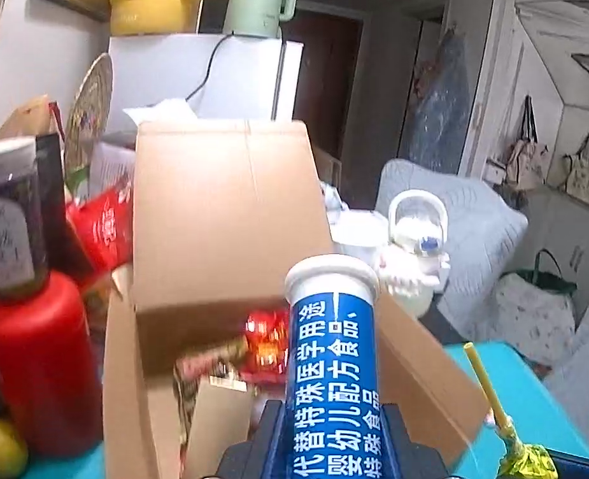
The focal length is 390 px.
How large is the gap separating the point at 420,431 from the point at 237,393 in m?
0.167

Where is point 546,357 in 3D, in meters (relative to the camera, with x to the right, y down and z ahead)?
(1.107, 0.480, 1.404)

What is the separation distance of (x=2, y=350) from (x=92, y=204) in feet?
1.100

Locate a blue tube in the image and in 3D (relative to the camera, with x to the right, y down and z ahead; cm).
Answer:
(336, 453), at (1.0, 5.2, 8.5)

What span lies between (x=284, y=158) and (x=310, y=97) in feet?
11.420

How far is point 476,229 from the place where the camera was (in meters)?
0.692

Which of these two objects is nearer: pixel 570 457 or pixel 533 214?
pixel 570 457

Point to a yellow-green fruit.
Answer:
[2,450]

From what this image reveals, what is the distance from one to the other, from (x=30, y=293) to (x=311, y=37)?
3.836m

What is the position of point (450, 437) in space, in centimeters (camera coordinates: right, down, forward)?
(12.5, 15.5, 26.6)

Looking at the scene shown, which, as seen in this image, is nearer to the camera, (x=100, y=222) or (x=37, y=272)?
(x=37, y=272)

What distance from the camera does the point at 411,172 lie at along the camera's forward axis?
90.8cm

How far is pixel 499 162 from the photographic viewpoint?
1865mm

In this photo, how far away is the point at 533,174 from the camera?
1896 mm

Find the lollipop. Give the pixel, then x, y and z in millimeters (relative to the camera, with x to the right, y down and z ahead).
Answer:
(524, 463), at (86, 81, 110)

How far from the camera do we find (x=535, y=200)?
1.998m

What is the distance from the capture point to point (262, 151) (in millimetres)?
491

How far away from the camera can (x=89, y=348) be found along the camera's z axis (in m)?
0.289

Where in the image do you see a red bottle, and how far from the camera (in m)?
[37, 364], 0.237 m

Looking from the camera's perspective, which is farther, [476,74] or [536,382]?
[476,74]

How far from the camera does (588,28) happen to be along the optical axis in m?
1.598
